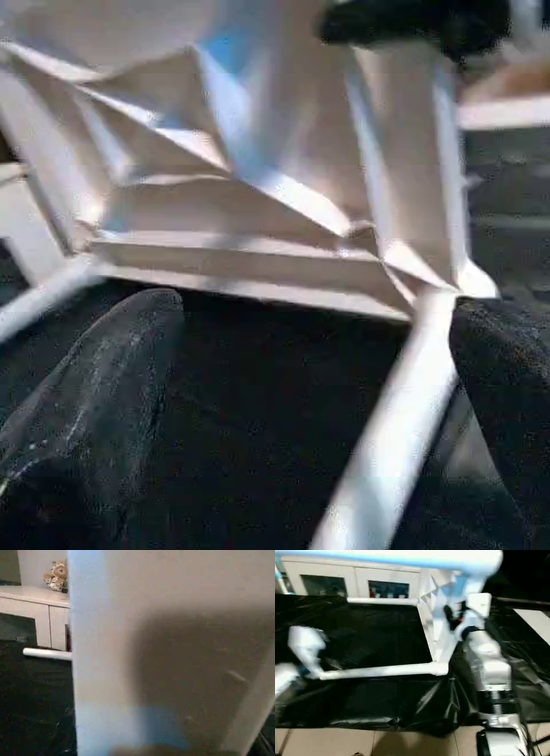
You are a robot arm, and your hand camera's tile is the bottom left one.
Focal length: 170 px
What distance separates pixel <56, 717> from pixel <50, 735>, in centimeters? ~4.5 cm
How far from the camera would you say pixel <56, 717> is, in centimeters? ~36.1 cm
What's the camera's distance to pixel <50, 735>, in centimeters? ~32.1 cm
